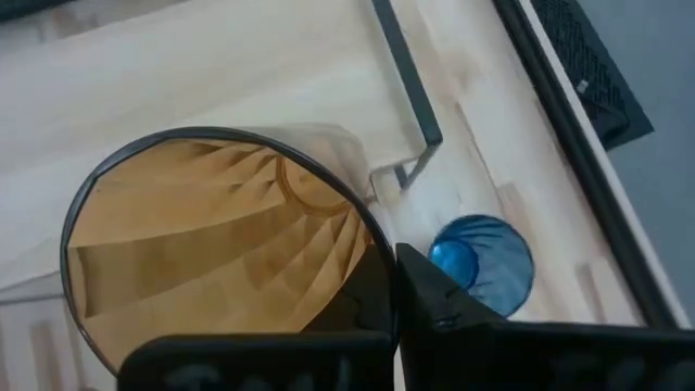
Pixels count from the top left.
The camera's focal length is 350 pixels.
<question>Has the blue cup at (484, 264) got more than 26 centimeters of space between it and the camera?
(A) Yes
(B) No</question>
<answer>(A) Yes</answer>
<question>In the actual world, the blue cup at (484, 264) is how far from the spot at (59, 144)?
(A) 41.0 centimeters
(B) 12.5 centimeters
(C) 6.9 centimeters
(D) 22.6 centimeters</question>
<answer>(A) 41.0 centimeters</answer>
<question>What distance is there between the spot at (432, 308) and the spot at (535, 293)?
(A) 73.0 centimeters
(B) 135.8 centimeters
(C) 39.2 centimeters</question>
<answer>(C) 39.2 centimeters</answer>
